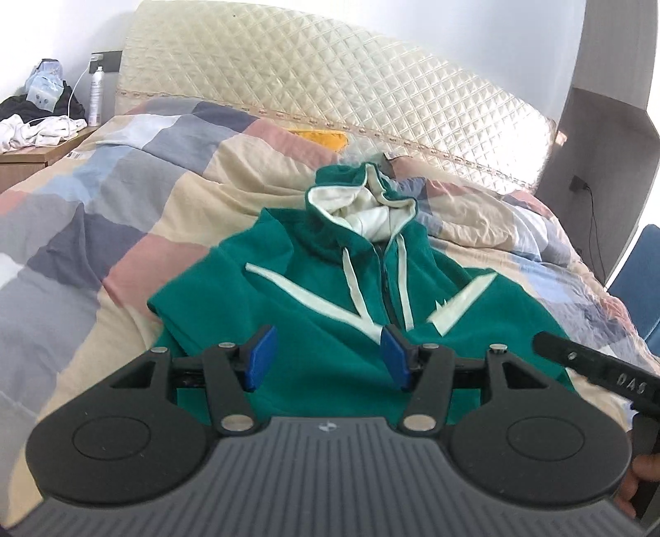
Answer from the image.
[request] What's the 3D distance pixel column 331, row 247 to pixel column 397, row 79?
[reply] 79.1 cm
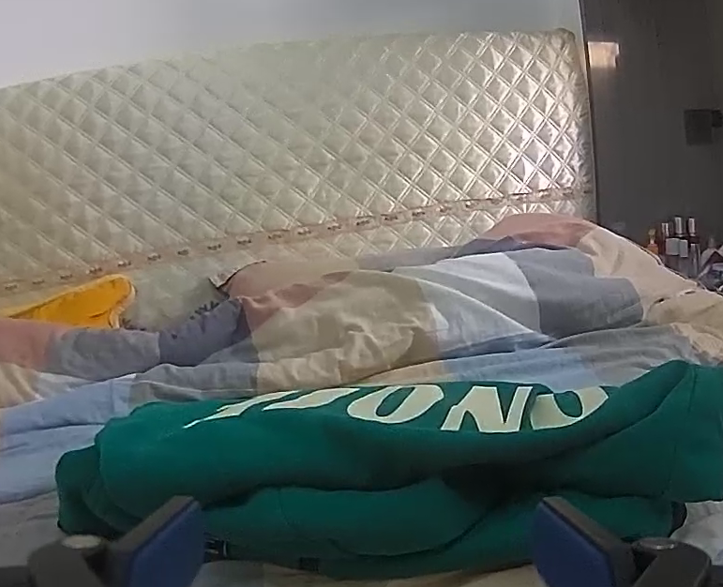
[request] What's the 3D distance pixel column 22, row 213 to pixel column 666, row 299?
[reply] 111.3 cm
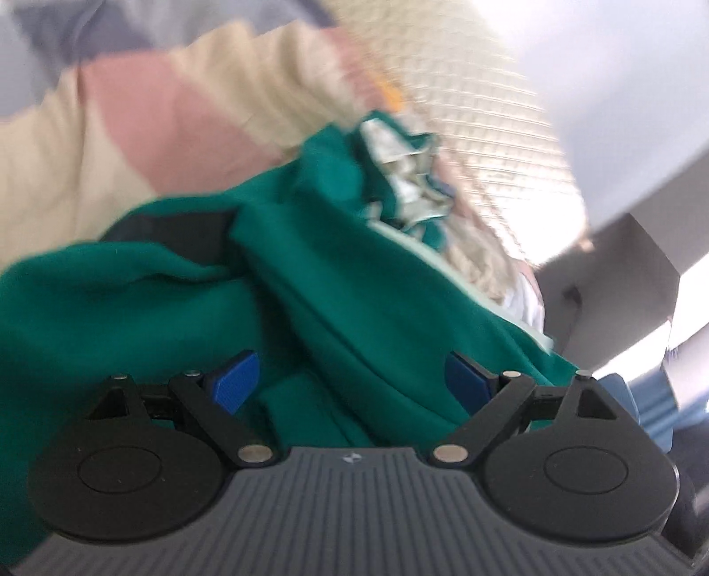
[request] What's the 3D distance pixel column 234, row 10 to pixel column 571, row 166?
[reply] 132.8 cm
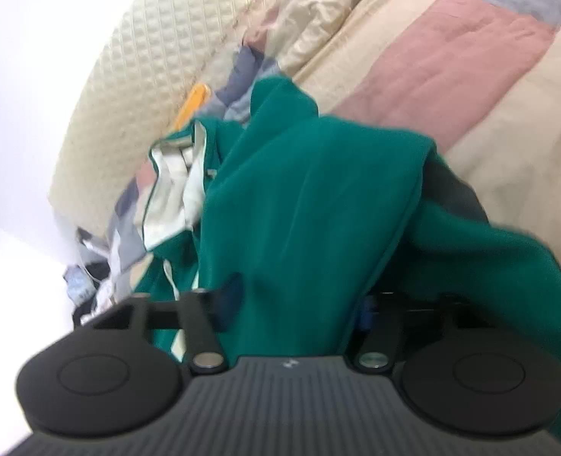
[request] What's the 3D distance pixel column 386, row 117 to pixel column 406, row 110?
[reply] 2.1 cm
